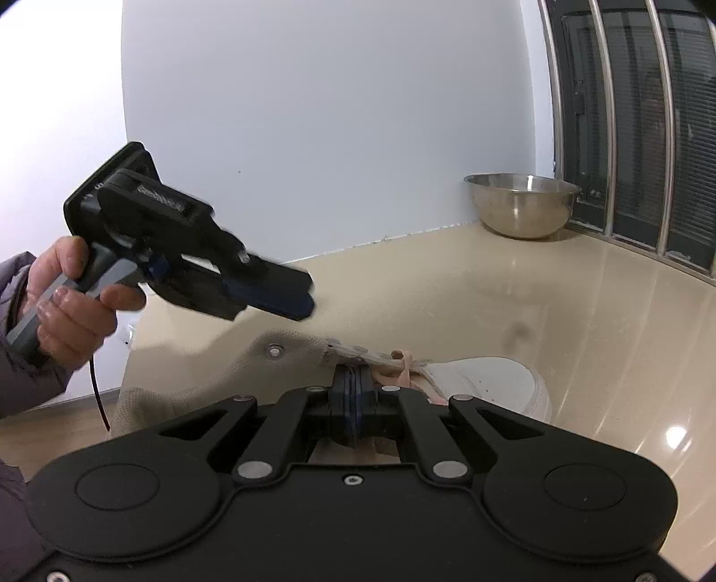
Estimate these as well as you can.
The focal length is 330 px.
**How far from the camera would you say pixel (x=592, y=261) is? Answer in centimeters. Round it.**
Somewhere near 41 centimeters.

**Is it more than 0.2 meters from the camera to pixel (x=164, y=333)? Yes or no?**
Yes.

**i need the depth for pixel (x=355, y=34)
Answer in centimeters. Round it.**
The camera is 42 centimeters from pixel (x=355, y=34).

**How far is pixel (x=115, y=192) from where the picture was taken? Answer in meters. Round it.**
Its depth is about 0.14 meters.

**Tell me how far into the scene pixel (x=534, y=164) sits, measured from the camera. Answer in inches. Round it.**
I'd say 26 inches.

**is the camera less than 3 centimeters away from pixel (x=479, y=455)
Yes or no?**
No.

